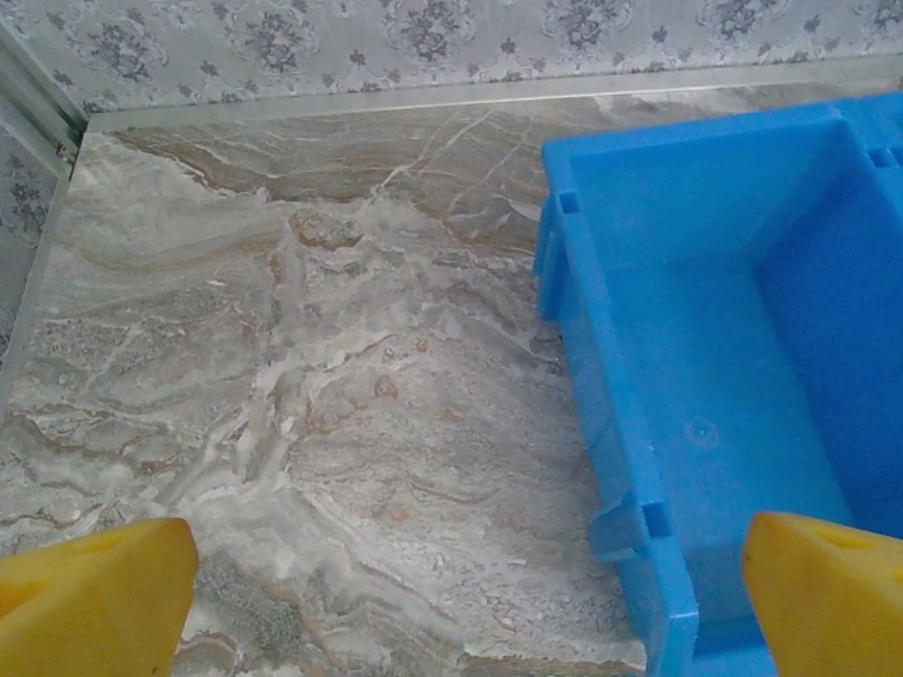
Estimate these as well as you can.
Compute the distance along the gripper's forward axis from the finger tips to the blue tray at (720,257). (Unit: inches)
10.7 inches.

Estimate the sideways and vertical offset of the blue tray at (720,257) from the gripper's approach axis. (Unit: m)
It's 0.162 metres to the right and 0.032 metres down.

